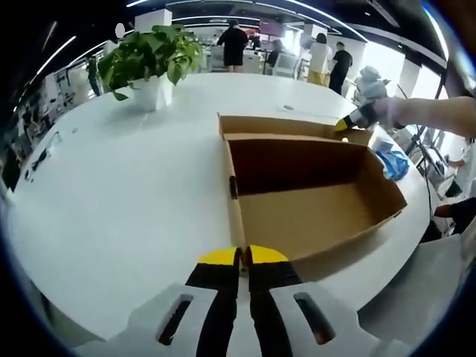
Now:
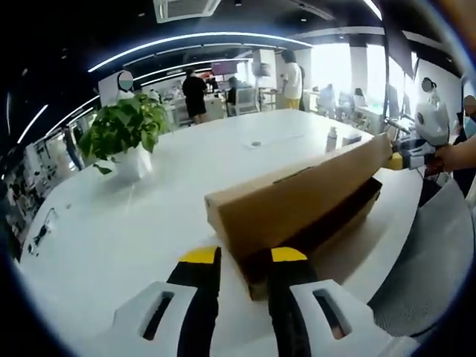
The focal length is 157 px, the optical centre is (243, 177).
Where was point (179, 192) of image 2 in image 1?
[194, 131]
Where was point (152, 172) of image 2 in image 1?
[171, 107]
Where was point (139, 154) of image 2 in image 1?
[161, 84]
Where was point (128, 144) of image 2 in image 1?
[151, 72]
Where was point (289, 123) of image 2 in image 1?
[326, 100]
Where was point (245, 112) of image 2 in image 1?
[283, 76]
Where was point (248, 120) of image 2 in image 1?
[285, 84]
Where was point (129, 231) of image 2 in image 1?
[127, 162]
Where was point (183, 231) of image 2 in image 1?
[186, 174]
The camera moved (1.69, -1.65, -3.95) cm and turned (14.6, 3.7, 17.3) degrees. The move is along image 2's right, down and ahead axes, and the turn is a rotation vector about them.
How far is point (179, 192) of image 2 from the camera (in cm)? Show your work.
Match in image 1: (194, 131)
Lens distortion: small
Corrected for the turn = (194, 131) rotated by (-14.6, -3.7, -17.3) degrees = (179, 189)
Parallax in y = 189 - 192 = -3 px, too small to triangulate
Depth ≈ 40.1 cm
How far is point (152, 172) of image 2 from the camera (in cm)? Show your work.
Match in image 1: (171, 107)
Lens distortion: too large to triangulate
Depth ≈ 51.4 cm
